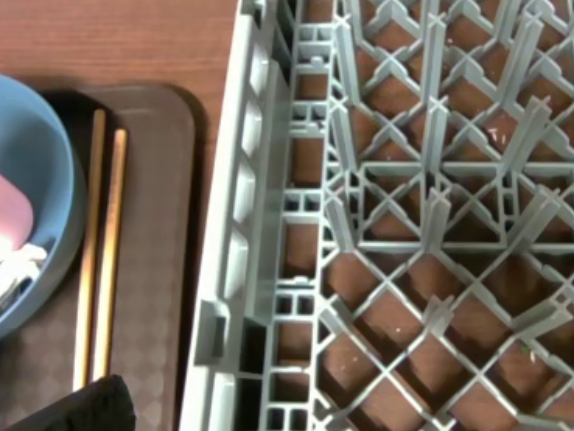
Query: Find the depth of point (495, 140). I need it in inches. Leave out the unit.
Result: 13.3
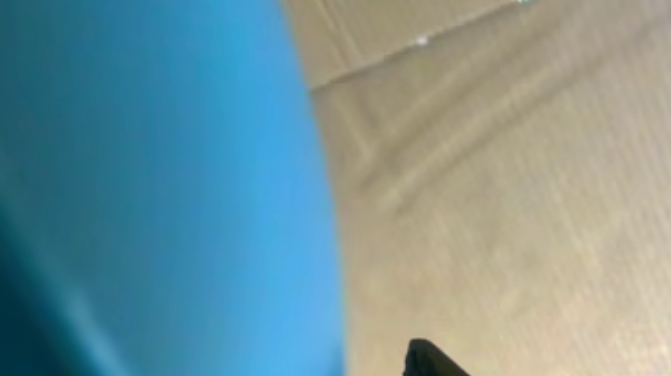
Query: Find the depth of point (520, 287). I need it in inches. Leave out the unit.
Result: 17.7
